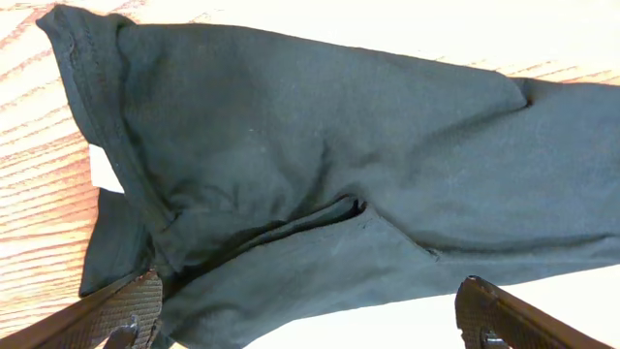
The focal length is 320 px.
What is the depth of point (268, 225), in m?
0.213
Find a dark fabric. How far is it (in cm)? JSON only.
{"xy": [345, 174], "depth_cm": 21.0}
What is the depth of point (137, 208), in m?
0.191
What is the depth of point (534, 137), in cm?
22.4
